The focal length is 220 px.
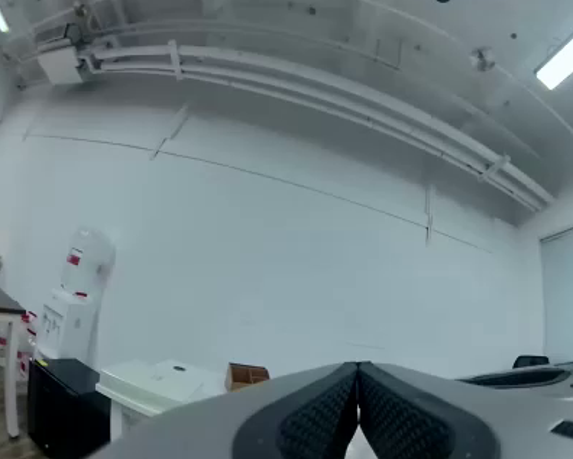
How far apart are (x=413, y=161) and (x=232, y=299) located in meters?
2.100

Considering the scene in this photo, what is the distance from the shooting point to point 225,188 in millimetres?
1772

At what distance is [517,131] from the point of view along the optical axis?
150.9 cm

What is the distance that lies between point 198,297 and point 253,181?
0.948 metres

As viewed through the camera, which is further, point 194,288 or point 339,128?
point 339,128

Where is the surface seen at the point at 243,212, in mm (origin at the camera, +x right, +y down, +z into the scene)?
(-320, -130, 1700)

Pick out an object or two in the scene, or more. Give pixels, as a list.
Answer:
- folder [167,382]

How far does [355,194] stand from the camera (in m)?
1.781

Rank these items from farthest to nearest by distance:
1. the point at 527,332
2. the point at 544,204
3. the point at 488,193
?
1. the point at 488,193
2. the point at 544,204
3. the point at 527,332

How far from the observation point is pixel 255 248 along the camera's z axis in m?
1.598

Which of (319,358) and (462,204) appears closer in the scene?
(319,358)

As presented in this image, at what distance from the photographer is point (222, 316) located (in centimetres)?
142.6

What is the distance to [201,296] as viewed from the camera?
4.840 feet

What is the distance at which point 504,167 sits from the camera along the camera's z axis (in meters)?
1.295

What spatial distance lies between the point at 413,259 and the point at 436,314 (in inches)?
20.14

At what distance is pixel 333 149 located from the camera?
196.9 cm

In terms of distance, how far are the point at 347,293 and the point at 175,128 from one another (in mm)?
2119

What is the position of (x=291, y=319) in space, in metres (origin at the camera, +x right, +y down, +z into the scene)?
(0.014, 0.601, 1.417)
